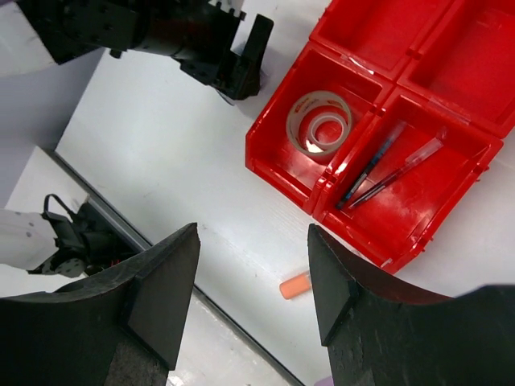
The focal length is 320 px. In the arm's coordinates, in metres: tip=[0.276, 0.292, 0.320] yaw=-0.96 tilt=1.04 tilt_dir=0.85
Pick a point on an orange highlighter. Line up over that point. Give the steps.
Orange highlighter: pixel (295, 285)
Spot straight below the gripper: (342, 230)
Offset right in the image ≈ -0.069 m
Offset up in the image ≈ -0.075 m
Image right, in the arm's axes = (cos(yaw), sin(yaw)) = (cos(-0.96), sin(-0.96)) = (0.574, -0.819)
Image up, in the arm's axes = (-sin(yaw), cos(yaw)) = (0.819, 0.574)
Move = offset right × image right + offset up × image up = -0.069 × (0.574, -0.819) + (-0.075) × (0.819, 0.574) = (-0.101, 0.013) m
Goal = tip + move = (0.276, 0.292) + (-0.101, 0.013) = (0.175, 0.305) m
Distance to move = √((-0.101)² + 0.013²) = 0.102 m
Lined up before the move (within 0.02 m)? 0.102 ≥ 0.02, so no
